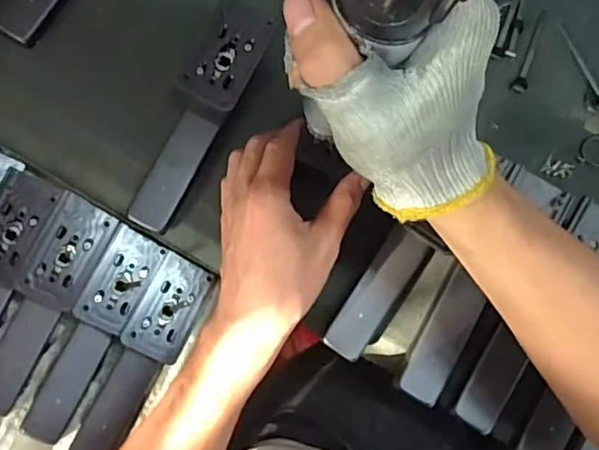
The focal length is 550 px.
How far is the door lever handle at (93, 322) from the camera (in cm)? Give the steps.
Edge pixels: (145, 236), (30, 435)
Actual size ≈ 18.9 cm
Size in the image = sqrt((145 - 30)^2 + (435 - 236)^2) = 230 px
Depth = focal length * actual size / size in the image = 550 * 18.9 / 230 = 45.2 cm
